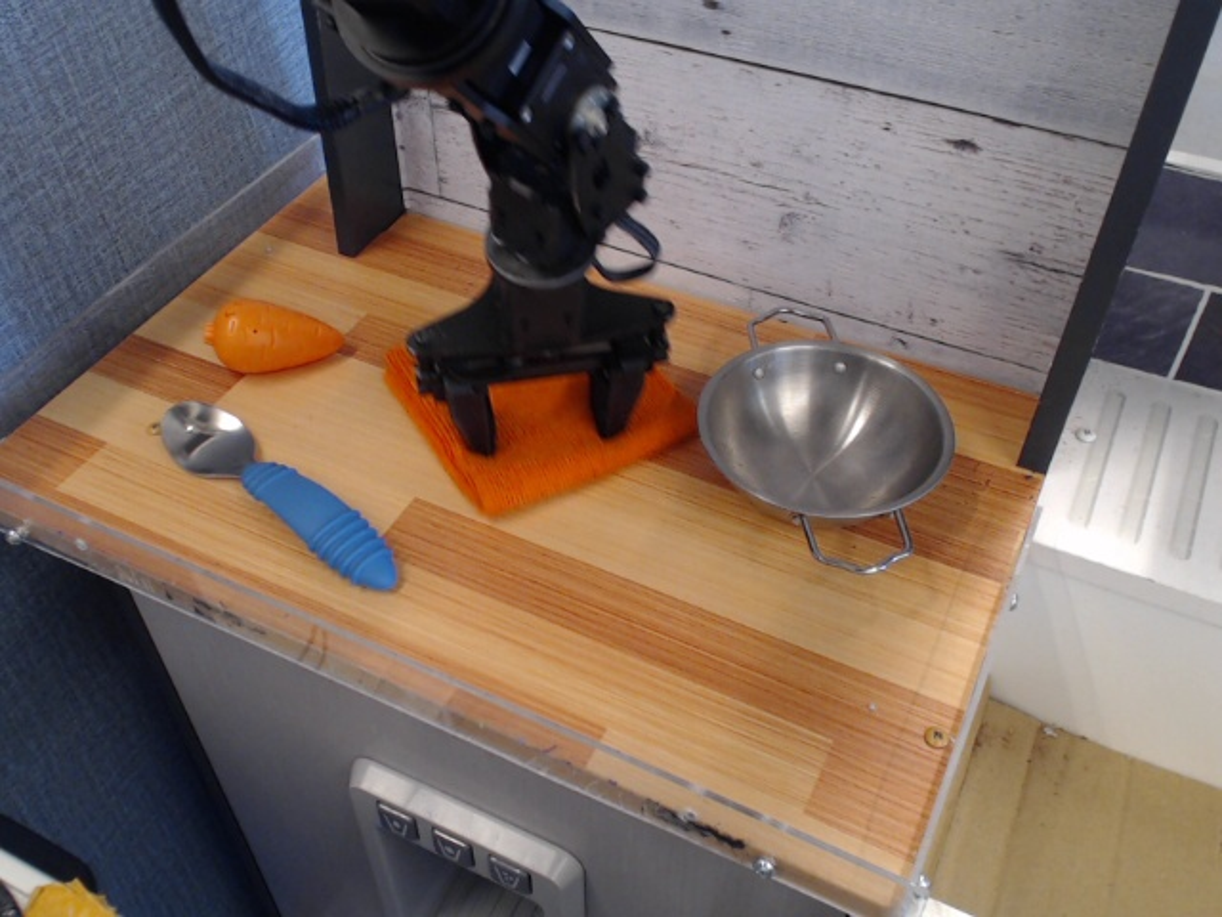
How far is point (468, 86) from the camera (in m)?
0.297
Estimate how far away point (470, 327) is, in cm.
43.7
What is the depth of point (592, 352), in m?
0.457
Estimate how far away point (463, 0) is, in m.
0.261
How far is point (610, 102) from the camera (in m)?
0.347
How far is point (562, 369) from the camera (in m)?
0.459
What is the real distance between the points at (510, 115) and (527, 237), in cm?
8.3
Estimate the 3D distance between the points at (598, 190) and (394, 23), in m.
0.115
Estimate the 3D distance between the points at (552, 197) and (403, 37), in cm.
10.7
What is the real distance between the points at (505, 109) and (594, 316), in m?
0.144
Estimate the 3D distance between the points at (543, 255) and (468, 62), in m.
0.121
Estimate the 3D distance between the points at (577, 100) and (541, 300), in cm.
9.5
